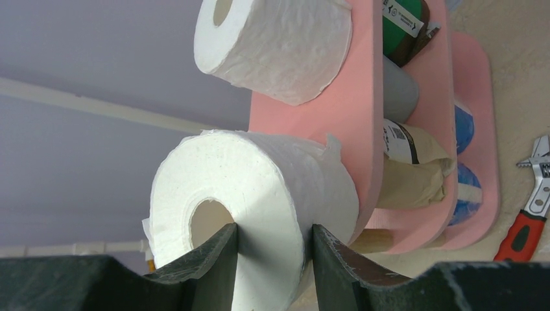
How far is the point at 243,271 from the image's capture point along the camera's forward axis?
147mm

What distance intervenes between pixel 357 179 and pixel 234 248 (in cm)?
12.7

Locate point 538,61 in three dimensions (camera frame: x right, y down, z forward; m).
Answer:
(0.397, -0.150, 0.428)

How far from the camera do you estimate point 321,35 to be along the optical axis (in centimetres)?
22.8

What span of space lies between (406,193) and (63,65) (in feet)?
1.672

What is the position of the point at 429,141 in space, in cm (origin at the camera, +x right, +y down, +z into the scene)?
(16.5, -1.9, 30.9)

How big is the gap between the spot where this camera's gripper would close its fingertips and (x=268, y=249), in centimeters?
1.2

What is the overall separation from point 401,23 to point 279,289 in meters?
0.337

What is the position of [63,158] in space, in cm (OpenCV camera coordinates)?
(-43.9, -0.1, 56.3)

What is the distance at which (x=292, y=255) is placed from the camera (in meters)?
0.131

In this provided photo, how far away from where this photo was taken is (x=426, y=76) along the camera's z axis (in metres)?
0.362

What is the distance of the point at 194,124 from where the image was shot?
0.570m

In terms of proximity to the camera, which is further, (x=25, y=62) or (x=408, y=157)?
(x=25, y=62)

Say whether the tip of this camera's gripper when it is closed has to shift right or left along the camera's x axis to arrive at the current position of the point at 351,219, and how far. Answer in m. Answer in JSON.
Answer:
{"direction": "right", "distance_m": 0.054}

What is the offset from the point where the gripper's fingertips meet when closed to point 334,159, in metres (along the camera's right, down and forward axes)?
(0.042, -0.036, 0.057)

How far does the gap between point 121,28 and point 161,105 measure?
0.496ft

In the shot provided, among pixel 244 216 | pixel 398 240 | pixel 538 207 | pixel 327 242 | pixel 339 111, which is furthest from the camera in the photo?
pixel 538 207

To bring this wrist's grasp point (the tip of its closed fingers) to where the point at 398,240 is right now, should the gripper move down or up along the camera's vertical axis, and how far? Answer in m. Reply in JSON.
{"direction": "down", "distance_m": 0.068}

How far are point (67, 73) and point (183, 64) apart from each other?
0.173m

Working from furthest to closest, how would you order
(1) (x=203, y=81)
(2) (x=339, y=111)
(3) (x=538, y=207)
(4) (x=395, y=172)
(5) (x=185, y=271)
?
(1) (x=203, y=81), (3) (x=538, y=207), (4) (x=395, y=172), (2) (x=339, y=111), (5) (x=185, y=271)

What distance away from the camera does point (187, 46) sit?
0.457 metres

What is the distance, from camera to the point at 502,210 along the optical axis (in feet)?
1.421

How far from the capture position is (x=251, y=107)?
1.185 ft

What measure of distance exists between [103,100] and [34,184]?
29.9 cm

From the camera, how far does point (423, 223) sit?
0.335 m

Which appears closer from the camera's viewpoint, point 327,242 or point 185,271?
point 185,271

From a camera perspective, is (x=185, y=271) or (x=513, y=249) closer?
(x=185, y=271)
